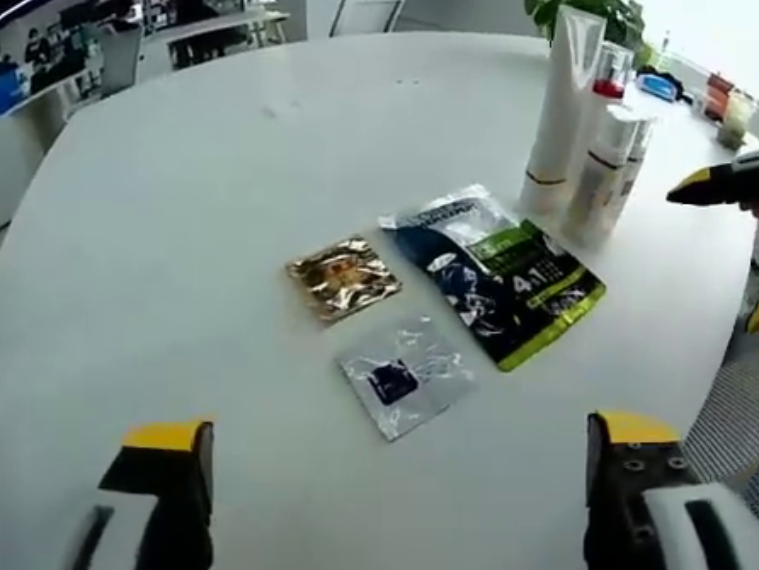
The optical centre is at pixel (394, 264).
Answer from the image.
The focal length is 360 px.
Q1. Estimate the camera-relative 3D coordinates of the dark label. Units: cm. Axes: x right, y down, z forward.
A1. (0.8, 6.8, 20.0)

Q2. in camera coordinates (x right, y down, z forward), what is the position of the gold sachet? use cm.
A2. (-3.3, 1.4, 25.4)

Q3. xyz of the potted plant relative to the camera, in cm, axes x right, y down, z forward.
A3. (52.2, -66.7, 66.6)

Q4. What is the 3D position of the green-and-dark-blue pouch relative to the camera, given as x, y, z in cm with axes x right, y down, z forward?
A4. (8.0, 1.2, 25.4)

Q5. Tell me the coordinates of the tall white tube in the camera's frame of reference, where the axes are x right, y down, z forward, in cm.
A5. (13.4, -12.1, 24.8)

